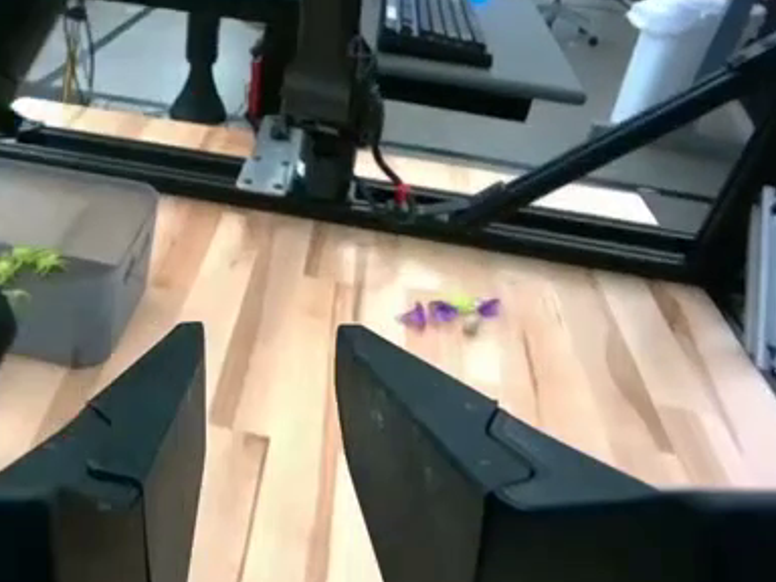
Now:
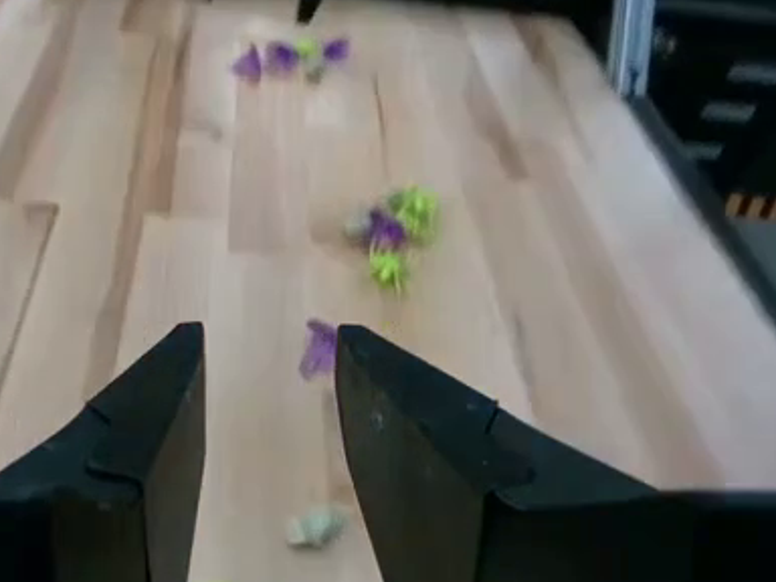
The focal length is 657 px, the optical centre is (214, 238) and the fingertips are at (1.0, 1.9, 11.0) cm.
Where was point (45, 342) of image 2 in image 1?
[268, 558]
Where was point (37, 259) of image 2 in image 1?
[256, 486]
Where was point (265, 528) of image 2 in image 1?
out of view
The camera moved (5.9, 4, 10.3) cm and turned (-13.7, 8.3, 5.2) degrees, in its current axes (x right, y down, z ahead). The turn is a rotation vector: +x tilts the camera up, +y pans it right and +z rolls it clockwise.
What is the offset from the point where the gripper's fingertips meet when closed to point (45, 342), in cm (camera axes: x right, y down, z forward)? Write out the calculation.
In image 1: (268, 558)
Lens distortion: small
Without the rotation = (268, 558) rotated by (13.7, -8.3, -5.2) degrees = (191, 379)
Shift in x = 191 - 45 = 146 px
Pixels from centre = 191 - 214 = -23 px
Depth = (focal length * move right - pixels from centre * move ahead) / shift = (657 * 5.9 - (-23) * 10.3) / 146 = (3876.3 - (-236.9)) / 146 = 4113.2 / 146 = 28.2 cm
Right of the camera = (x - centre x) * depth / focal length = (45 - 214) * 28.2 / 657 = -7.3 cm
Down from the camera = (y - centre y) * depth / focal length = (342 - 238) * 28.2 / 657 = 4.5 cm
From the fingertips = (right, down, depth) - fingertips = (-7.3, 4.5, 28.2) - (1.0, 1.9, 11.0) = (-8.3, 2.6, 17.2) cm
Between the fingers? no
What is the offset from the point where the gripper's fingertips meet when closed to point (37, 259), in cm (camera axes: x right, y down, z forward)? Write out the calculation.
In image 1: (256, 486)
Lens distortion: small
Without the rotation = (256, 486) rotated by (13.7, -8.3, -5.2) degrees = (175, 318)
Shift in x = 175 - 37 = 138 px
Pixels from centre = 175 - 214 = -39 px
Depth = (focal length * move right - pixels from centre * move ahead) / shift = (657 * 5.9 - (-39) * 10.3) / 138 = (3876.3 - (-401.7)) / 138 = 4278 / 138 = 31.0 cm
Right of the camera = (x - centre x) * depth / focal length = (37 - 214) * 31.0 / 657 = -8.4 cm
Down from the camera = (y - centre y) * depth / focal length = (259 - 238) * 31.0 / 657 = 1.0 cm
From the fingertips = (right, down, depth) - fingertips = (-8.4, 1.0, 31.0) - (1.0, 1.9, 11.0) = (-9.4, -0.9, 20.0) cm
Between the fingers? no
